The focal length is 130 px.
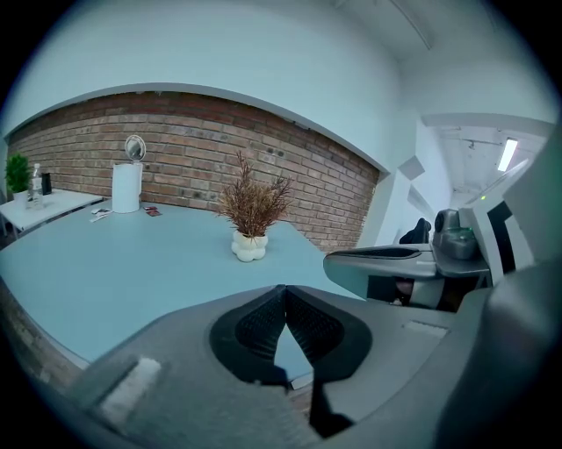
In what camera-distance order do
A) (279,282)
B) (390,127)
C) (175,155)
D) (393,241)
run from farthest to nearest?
(393,241) > (390,127) > (175,155) > (279,282)

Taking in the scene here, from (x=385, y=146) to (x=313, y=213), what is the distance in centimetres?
92.8

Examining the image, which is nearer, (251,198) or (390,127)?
(251,198)

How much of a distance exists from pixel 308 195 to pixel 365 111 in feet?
2.71

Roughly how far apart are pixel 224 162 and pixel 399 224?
176.2 cm

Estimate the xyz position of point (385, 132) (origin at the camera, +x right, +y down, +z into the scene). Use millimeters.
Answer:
(915, -803, 868)

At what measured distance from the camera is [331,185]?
983 mm

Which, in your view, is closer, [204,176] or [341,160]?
[204,176]

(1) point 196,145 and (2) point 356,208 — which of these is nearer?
(1) point 196,145

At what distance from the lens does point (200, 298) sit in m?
0.21

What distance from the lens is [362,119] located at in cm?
75.4

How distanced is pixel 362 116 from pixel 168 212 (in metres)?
1.40

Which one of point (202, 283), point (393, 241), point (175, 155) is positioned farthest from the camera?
point (393, 241)

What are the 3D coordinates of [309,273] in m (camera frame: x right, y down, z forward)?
(0.084, 0.158, 0.392)

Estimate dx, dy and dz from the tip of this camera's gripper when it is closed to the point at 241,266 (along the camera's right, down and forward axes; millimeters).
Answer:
(-121, 66, 235)

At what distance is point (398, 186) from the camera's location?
3.351ft

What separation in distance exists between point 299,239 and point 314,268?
0.23m

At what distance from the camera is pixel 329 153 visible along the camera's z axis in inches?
35.07

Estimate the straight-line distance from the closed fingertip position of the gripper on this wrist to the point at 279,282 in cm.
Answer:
23.3

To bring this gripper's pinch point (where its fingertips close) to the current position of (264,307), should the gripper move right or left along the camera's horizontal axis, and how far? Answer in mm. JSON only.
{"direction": "left", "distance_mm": 19}

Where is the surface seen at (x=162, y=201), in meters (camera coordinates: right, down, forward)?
(-0.706, -0.127, 0.623)

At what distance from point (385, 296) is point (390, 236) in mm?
1570

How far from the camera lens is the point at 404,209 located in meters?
1.17

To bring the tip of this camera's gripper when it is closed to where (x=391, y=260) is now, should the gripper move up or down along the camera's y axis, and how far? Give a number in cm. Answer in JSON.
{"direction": "up", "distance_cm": 2.5}

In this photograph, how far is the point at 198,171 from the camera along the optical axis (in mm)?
654

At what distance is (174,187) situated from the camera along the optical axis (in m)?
0.63

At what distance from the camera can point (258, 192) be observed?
0.30 m
